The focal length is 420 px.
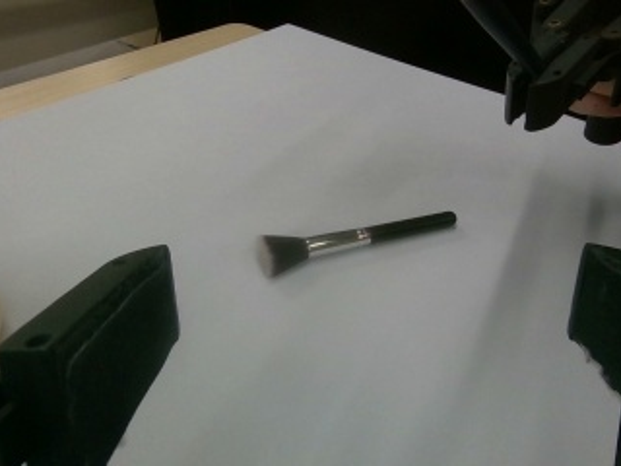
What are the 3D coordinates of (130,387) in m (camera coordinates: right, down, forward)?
(-0.031, 0.027, 0.074)

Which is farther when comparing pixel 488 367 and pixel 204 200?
pixel 204 200

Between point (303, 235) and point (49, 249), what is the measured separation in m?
0.159

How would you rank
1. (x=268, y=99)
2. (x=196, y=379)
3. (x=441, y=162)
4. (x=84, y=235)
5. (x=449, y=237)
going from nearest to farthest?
(x=196, y=379), (x=84, y=235), (x=449, y=237), (x=441, y=162), (x=268, y=99)

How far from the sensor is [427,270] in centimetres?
27.8

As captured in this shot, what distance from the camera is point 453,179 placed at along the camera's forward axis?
1.175 ft

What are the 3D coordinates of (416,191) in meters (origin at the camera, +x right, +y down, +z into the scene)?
(0.087, -0.034, 0.342)

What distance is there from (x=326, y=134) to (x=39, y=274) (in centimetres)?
25.4

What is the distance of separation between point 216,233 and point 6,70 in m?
1.474

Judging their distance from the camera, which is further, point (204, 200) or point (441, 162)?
point (441, 162)

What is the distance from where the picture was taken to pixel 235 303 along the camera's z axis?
0.248 m

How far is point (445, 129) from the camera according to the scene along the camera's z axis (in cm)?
42.1

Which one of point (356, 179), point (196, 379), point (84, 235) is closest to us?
point (196, 379)

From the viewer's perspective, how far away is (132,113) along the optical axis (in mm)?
396

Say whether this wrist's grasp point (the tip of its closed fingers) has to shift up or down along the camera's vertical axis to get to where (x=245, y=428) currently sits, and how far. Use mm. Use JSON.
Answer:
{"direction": "down", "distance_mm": 83}

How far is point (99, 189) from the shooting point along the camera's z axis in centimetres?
31.3

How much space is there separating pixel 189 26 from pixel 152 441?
1.447 m

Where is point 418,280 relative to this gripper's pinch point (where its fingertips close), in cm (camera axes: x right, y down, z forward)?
(5.5, 2.3, 15.7)

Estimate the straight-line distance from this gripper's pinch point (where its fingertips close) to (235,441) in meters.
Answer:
0.127

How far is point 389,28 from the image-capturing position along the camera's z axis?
105.3 centimetres

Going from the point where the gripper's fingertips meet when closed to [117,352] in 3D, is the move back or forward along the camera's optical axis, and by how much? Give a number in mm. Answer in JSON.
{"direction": "back", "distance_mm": 43}

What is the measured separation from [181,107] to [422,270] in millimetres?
281

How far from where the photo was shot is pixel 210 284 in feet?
0.842

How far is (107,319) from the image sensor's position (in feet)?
0.223

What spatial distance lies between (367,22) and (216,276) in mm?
1025

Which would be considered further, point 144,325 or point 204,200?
point 204,200

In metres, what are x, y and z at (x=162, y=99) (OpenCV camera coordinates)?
(-0.145, -0.131, 0.420)
